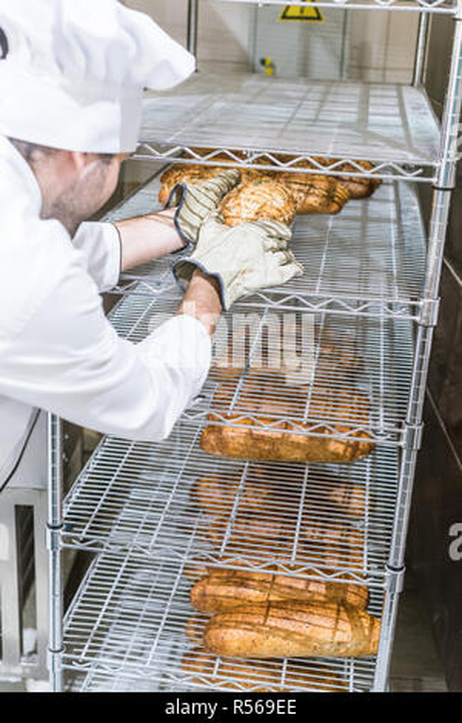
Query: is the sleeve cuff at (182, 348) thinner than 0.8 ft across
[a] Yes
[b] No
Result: [a]
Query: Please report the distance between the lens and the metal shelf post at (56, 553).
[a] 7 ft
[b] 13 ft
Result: [a]
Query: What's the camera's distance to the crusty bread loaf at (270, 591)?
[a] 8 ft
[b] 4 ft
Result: [a]
